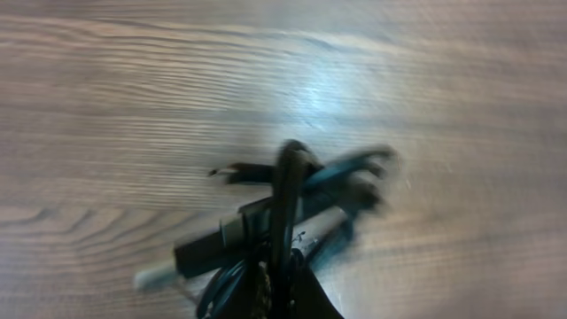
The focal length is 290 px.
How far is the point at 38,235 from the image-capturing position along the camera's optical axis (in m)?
0.253

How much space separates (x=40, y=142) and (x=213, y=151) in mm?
149

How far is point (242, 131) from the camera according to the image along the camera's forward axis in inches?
10.11

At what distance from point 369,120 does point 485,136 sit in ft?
0.378

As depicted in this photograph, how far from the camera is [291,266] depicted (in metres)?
0.077

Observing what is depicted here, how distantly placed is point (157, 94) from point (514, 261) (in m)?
0.378

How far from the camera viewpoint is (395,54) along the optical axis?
0.851 feet

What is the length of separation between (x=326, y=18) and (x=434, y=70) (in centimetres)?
11.0

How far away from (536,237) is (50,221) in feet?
1.509

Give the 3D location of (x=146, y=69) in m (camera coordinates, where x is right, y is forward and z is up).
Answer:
(-0.119, 0.247, 0.078)

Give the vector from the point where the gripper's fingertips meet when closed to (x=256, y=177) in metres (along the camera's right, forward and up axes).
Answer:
(-0.024, 0.165, 0.018)

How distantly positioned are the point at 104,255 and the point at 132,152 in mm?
97

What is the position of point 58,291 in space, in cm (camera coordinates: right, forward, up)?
(-20.5, 25.8, -11.9)

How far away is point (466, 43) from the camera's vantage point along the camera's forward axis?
263 mm

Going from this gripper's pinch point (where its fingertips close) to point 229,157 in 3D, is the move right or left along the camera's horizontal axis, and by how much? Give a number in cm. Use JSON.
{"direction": "left", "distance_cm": 4.8}

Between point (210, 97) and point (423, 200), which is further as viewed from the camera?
point (423, 200)

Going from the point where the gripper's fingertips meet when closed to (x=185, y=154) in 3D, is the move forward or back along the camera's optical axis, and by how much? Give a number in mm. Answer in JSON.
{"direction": "forward", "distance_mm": 160}

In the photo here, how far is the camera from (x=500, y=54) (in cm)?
26.6

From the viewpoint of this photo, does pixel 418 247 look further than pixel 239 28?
Yes

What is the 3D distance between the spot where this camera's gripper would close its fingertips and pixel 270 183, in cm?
16.6

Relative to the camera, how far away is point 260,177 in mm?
261

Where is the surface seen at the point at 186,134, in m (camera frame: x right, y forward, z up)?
(-0.086, 0.254, 0.023)

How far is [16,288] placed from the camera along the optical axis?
255mm

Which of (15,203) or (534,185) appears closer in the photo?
(15,203)

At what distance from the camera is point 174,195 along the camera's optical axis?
25.7 cm
